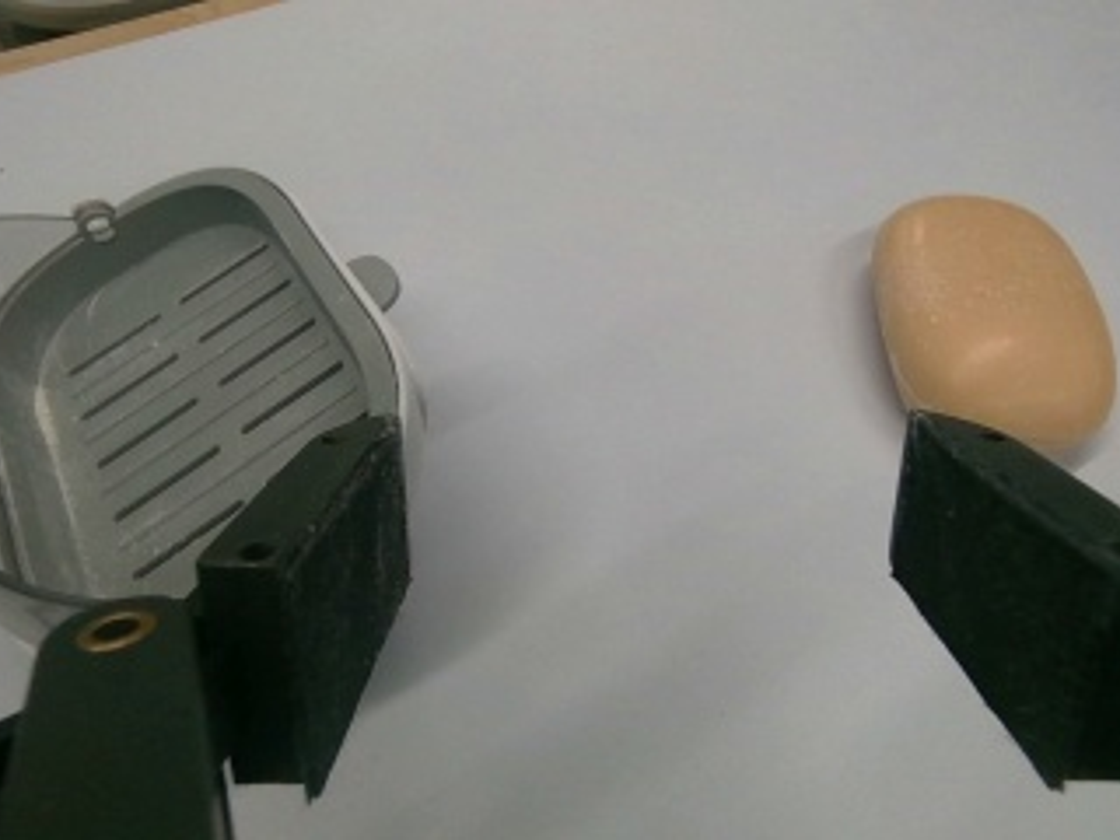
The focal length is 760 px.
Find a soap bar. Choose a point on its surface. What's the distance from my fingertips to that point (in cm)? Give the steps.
Where the fingertips would meet: at (639, 470), depth: about 11.4 cm
Soap bar: at (985, 292), depth: about 19.9 cm
Forward = object depth - fingertip depth = 19.9 - 11.4 = 8.5 cm
Right of the fingertips: about 9.8 cm
Down from the fingertips: about -4.1 cm
Total distance = sqrt(forward^2 + right^2 + down^2) = sqrt(8.5^2 + 9.8^2 + (-4.1)^2) = 13.6 cm
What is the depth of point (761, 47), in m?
0.329
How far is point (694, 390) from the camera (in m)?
0.213
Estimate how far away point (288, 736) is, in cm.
6.9
